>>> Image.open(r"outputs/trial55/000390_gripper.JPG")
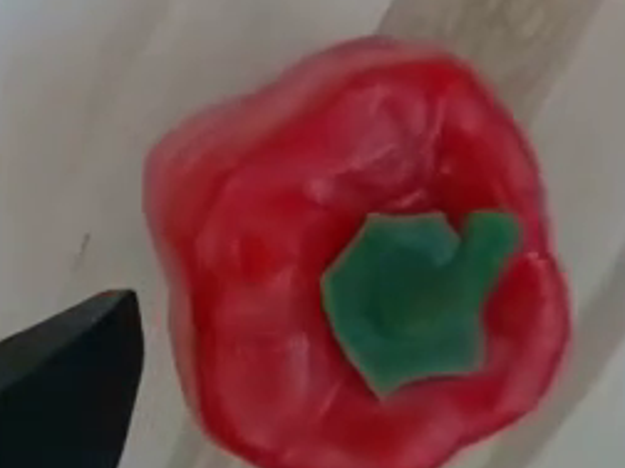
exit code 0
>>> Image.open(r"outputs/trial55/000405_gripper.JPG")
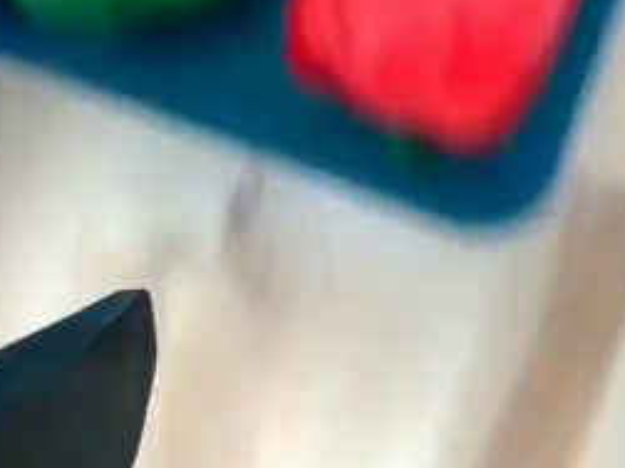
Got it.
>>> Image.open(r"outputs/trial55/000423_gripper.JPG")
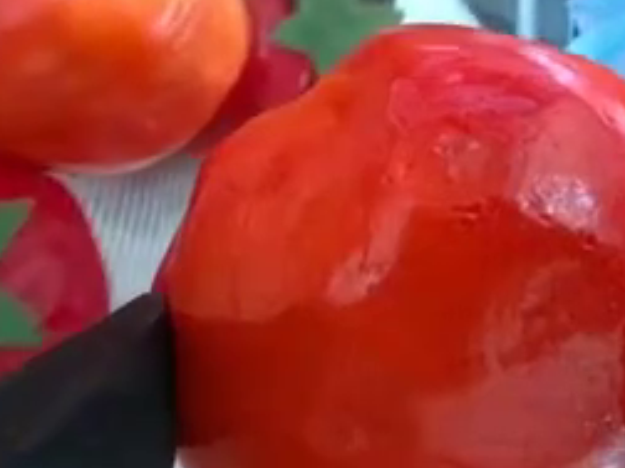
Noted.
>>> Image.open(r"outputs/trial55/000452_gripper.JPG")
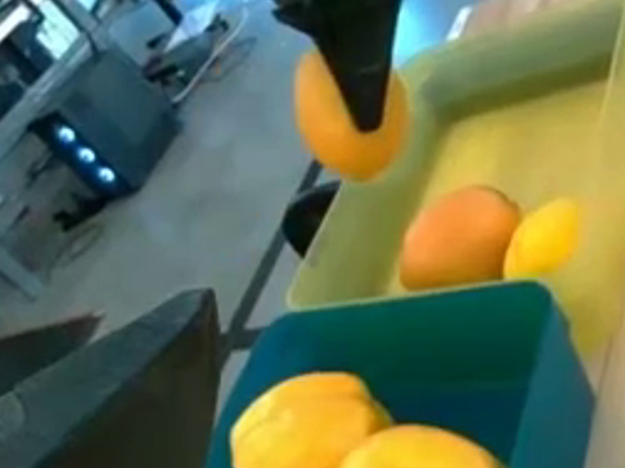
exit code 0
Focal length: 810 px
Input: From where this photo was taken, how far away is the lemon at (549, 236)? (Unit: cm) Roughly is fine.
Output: approx. 41 centimetres
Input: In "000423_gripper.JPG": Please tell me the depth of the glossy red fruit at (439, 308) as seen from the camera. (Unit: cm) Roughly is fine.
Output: approx. 8 centimetres
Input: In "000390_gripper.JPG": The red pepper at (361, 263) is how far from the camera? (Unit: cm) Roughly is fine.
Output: approx. 12 centimetres
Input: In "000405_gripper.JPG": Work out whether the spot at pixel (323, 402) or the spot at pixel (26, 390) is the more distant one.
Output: the spot at pixel (323, 402)
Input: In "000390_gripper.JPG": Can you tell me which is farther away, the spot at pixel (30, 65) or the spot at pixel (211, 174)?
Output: the spot at pixel (30, 65)
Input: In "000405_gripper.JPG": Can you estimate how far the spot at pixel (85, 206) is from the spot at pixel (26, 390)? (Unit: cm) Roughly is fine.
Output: approx. 19 centimetres
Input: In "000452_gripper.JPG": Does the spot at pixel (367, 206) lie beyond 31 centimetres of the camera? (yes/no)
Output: yes
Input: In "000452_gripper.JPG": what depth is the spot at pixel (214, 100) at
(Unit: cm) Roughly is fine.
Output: approx. 377 centimetres
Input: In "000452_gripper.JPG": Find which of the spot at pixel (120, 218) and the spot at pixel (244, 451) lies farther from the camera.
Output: the spot at pixel (120, 218)
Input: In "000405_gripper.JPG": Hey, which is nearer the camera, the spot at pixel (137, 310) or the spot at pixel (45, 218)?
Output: the spot at pixel (137, 310)
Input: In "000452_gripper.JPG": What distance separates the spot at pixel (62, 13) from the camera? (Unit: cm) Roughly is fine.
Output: approx. 370 centimetres
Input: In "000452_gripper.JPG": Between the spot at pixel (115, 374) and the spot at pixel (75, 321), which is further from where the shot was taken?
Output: the spot at pixel (75, 321)
